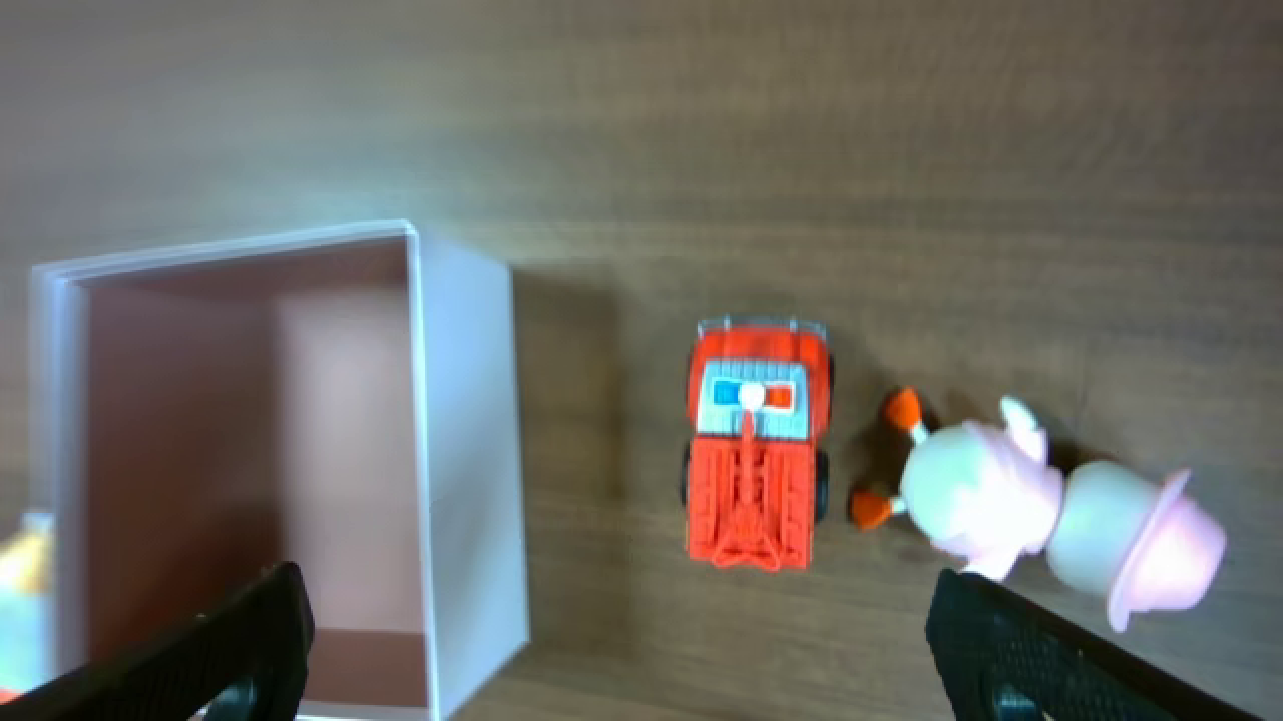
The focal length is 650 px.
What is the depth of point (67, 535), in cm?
26.4
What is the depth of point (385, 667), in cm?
29.2
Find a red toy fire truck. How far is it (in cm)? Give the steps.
Pixel: (758, 381)
Edges: (692, 441), (816, 447)
Span in pixels = sqrt((816 - 692)^2 + (447 - 441)^2) = 124 px
True span ≈ 4.5 cm
Distance from the camera = focal length * true span / span in pixels = 650 * 4.5 / 124 = 23.6 cm
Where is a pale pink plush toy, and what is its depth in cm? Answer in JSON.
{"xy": [1129, 537], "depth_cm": 22.5}
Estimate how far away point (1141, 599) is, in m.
0.227
